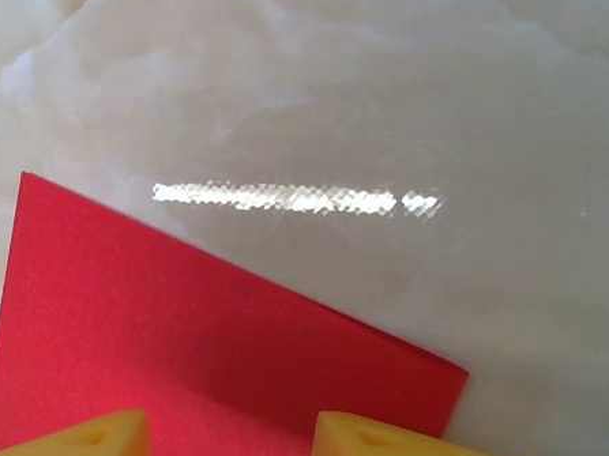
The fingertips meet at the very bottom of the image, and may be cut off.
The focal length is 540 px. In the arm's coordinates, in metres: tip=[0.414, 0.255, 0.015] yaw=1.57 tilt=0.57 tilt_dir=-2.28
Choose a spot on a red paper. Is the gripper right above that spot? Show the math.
Red paper: pixel (120, 316)
Where the gripper would land: (250, 420)
Offset right in the image ≈ -0.029 m
Offset up in the image ≈ 0.017 m
Image right, in the arm's axes = (cos(yaw), sin(yaw)) = (cos(1.57), sin(1.57)) = (0.001, 1.000)
Image up, in the arm's axes = (-sin(yaw), cos(yaw)) = (-1.000, 0.001)
Move = offset right * image right + offset up * image up = -0.029 * (0.001, 1.000) + 0.017 * (-1.000, 0.001) = (-0.017, -0.029) m
New position = tip + move = (0.414, 0.255) + (-0.017, -0.029) = (0.397, 0.226) m
Distance to move = sqrt((-0.017)^2 + (-0.029)^2) = 0.034 m
Lined up (within 0.02 m)? 0.034 >= 0.02, so no
